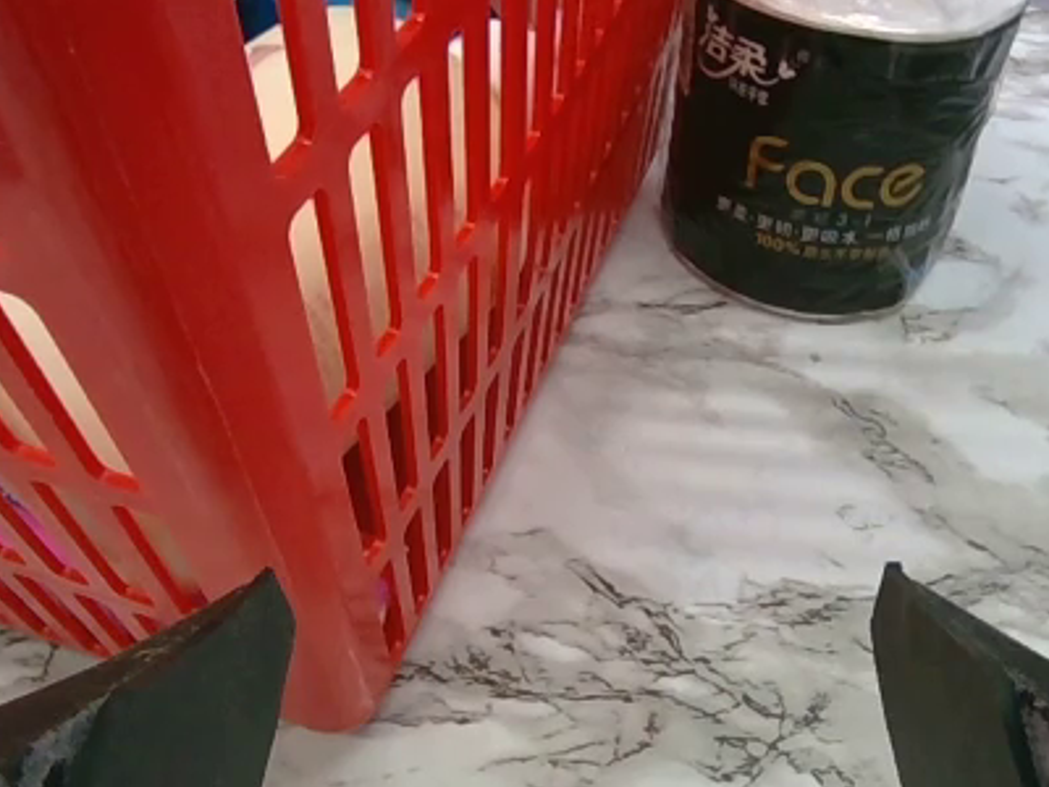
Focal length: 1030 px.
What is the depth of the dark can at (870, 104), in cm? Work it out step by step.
Physical size ≈ 9.3 cm
Endpoints: (677, 79), (986, 119)
Apparent size = √((986 − 677)² + (119 − 79)²) = 312 px
Depth = focal length × physical size / apparent size = 1030 × 9.3 / 312 = 30.7 cm
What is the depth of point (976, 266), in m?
0.371
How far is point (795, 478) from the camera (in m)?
0.308
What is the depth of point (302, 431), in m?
0.148
